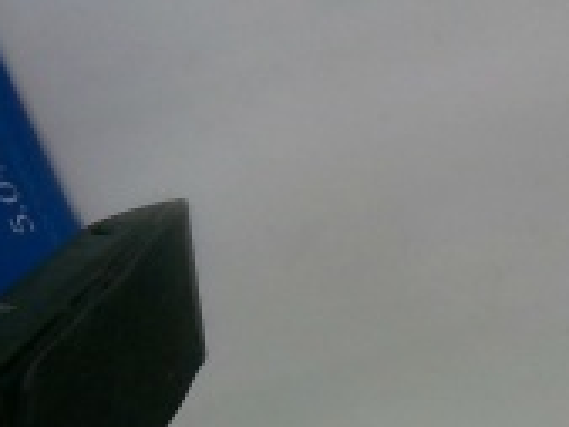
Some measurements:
<question>How much distance lies between the point at (x=230, y=52) and the point at (x=176, y=381), point to point (mm)? Reply in plain English.</question>
<answer>164 mm</answer>
<question>Which one's further back, the point at (x=257, y=119) or the point at (x=176, y=381)? Reply in plain English.</question>
<answer>the point at (x=257, y=119)</answer>
<question>How far into the scene is the point at (x=8, y=263), counting from the camera (mm)? Reply in plain English.</question>
<answer>About 228 mm from the camera.</answer>
<question>Find the distance between the point at (x=415, y=45) and the camera. (in mm) Reply in plain English.</question>
<answer>Its depth is about 231 mm.</answer>
<question>What's the range from the camera to the point at (x=230, y=52) (mm)? Reply in plain English.</question>
<answer>Around 244 mm.</answer>
<question>What distance separates the point at (x=15, y=1) from the camera (mm)? Reply in plain English.</question>
<answer>254 mm from the camera.</answer>
<question>depth from camera for the point at (x=510, y=186)
(in mm) Reply in plain English.</question>
<answer>About 236 mm.</answer>
